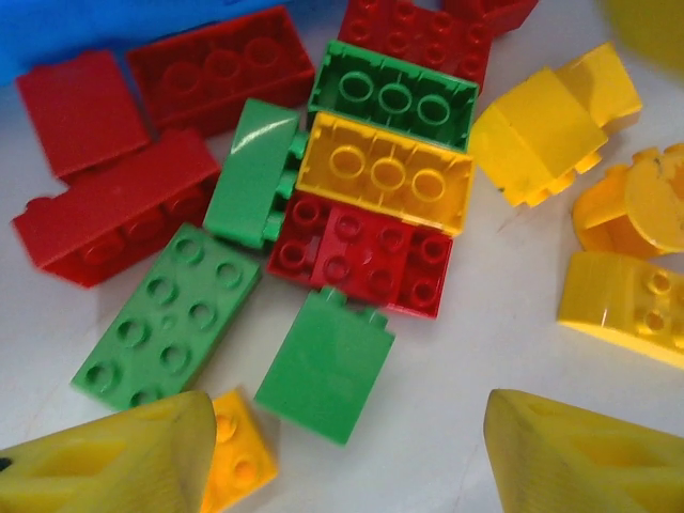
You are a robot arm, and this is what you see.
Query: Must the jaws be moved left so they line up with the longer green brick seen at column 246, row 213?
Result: Yep.
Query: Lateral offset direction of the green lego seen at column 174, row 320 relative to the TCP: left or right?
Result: Left.
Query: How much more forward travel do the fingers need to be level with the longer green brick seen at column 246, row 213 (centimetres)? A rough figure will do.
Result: 6 centimetres.
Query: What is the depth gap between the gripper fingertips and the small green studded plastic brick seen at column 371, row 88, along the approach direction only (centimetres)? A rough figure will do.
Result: 11 centimetres.
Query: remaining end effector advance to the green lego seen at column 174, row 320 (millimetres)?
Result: 47 millimetres.
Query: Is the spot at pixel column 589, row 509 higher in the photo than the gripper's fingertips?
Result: Nope.
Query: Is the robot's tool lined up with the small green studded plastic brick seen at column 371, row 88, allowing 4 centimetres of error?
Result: Nope.
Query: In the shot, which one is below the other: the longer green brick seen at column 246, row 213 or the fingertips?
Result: The fingertips.
